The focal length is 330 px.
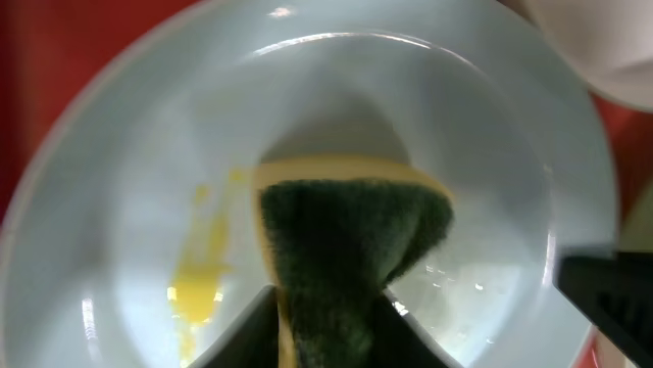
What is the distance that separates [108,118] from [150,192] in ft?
0.07

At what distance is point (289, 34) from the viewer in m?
0.10

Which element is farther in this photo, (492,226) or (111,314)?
(492,226)

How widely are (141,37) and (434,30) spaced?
86 millimetres

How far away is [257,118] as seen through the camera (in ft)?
0.30

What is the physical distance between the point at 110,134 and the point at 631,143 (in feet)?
0.64

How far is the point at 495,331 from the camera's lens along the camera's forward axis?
0.14m

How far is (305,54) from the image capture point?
0.322 feet

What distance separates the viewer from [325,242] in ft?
0.28

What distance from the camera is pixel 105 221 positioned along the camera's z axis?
3.73 inches

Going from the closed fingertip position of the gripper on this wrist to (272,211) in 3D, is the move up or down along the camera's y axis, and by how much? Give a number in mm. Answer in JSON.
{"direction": "up", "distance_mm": 26}

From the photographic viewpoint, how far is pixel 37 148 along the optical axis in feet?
0.28

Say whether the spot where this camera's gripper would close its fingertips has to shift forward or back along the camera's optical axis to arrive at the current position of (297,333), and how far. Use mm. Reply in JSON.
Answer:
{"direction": "back", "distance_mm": 18}

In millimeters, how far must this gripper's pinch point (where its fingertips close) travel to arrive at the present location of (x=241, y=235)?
31

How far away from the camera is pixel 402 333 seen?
0.07 m

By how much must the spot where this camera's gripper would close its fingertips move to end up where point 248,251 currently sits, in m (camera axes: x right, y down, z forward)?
(-0.022, -0.014, 0.003)

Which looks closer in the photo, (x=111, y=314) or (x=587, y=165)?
(x=111, y=314)

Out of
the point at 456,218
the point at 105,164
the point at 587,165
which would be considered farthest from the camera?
the point at 587,165

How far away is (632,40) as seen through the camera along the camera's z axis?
132 millimetres

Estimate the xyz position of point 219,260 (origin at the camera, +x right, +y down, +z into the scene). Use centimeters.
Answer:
(-3.2, 2.2, 9.8)

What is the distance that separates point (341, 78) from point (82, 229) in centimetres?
8.8

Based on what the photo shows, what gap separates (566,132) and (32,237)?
0.18 meters

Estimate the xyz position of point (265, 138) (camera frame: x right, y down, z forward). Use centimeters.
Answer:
(-1.8, -1.3, 9.5)

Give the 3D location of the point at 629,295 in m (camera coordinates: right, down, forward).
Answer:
(0.100, 0.037, 0.109)

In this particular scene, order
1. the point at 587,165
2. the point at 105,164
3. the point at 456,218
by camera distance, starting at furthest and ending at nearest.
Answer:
the point at 587,165
the point at 456,218
the point at 105,164

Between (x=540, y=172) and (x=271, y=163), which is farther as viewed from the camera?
(x=540, y=172)

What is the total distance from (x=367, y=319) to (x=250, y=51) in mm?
79
